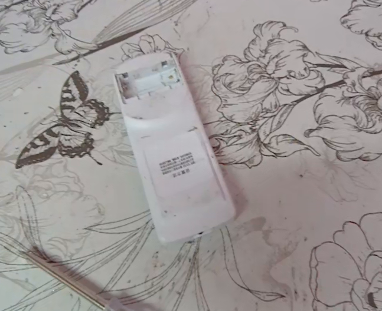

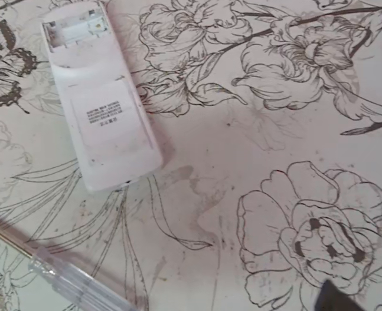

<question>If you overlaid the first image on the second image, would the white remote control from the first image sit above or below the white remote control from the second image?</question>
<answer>below</answer>
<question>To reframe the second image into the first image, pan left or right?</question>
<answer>left</answer>
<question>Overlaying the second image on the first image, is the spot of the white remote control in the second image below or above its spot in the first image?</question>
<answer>above</answer>
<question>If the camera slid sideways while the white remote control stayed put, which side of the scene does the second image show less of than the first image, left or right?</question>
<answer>left</answer>
